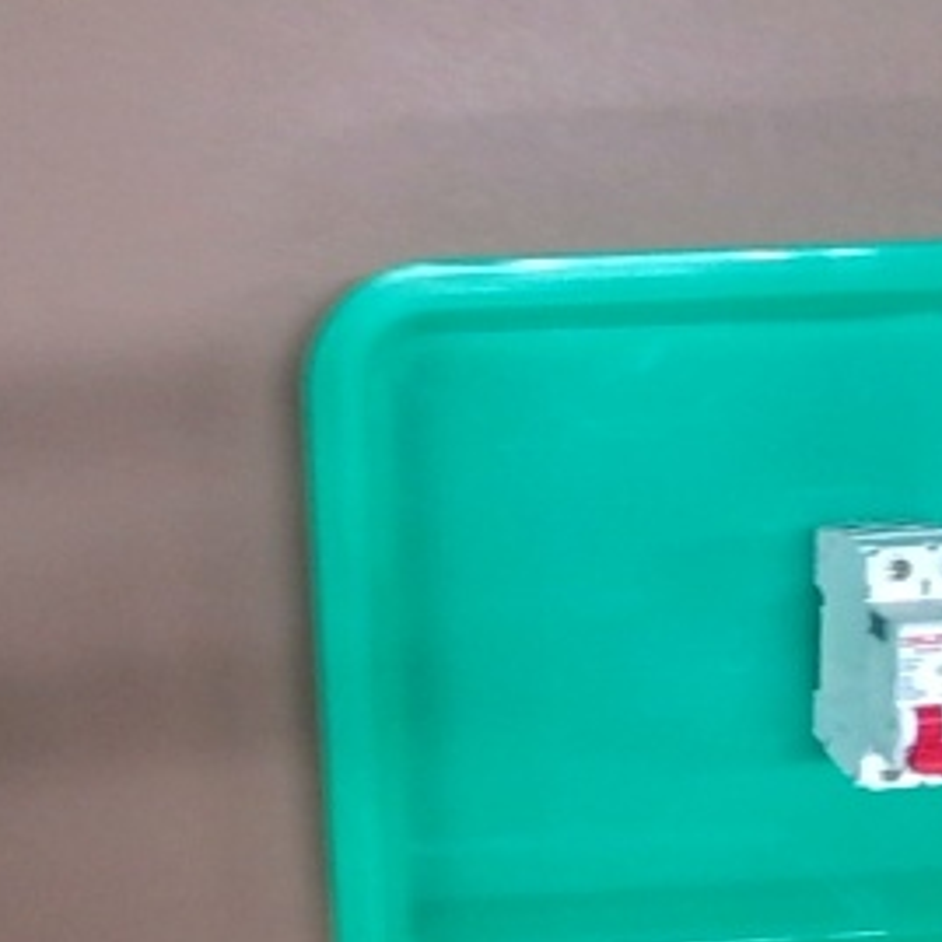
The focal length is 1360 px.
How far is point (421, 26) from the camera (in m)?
0.398
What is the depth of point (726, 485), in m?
0.434
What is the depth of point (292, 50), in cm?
39.8
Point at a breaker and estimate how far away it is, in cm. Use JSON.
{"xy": [919, 705], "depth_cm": 38.1}
